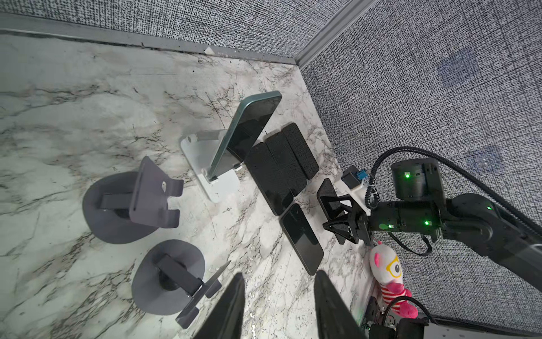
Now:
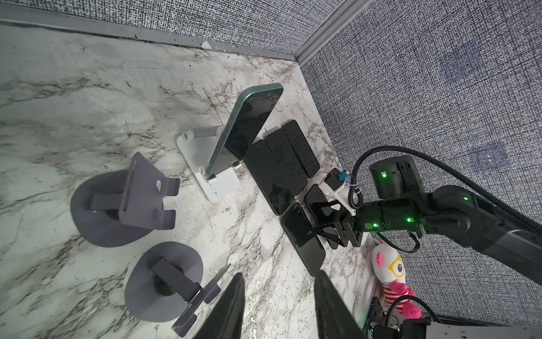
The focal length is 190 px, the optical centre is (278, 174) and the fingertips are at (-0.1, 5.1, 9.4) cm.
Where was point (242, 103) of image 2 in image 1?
[243, 110]
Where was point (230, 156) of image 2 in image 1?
[231, 158]
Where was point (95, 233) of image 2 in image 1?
[105, 230]
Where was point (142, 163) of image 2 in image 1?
[150, 165]
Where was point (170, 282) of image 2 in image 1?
[173, 277]
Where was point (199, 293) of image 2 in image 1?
[201, 288]
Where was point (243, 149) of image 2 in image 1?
[244, 152]
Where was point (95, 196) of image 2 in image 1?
[105, 196]
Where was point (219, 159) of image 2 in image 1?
[221, 161]
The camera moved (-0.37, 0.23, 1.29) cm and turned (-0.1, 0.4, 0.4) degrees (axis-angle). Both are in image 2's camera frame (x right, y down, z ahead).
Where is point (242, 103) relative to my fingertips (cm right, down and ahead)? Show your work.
Match in image 1: (243, 110)
Lens distortion: small
Without the rotation = (243, 110) rotated by (0.1, -0.4, -0.4) degrees = (241, 110)
Shift in y = 110 - 103 = 7 px, too small to triangulate
Depth by eye ~ 18.2 cm
Right of the camera ~ -3.5 cm
Down from the camera ~ -6.4 cm
From the fingertips = (right, down, depth) - fingertips = (-3.5, -6.4, 18.2) - (-0.1, 5.1, 9.4) = (-3.4, -11.5, 8.8) cm
Would closing now pinch that exact spot? no
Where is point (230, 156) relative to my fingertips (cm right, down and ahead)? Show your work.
Match in image 1: (231, 158)
Lens distortion: small
Without the rotation = (231, 158) rotated by (0.1, -0.4, -0.4) degrees = (229, 158)
Shift in y = 158 - 156 = 2 px, too small to triangulate
Depth by eye ~ 26.8 cm
Right of the camera ~ -6.9 cm
Down from the camera ~ -2.4 cm
From the fingertips = (right, down, depth) - fingertips = (-6.9, -2.4, 26.8) - (-0.1, 5.1, 9.4) = (-6.8, -7.5, 17.4) cm
Would closing now pinch that exact spot? no
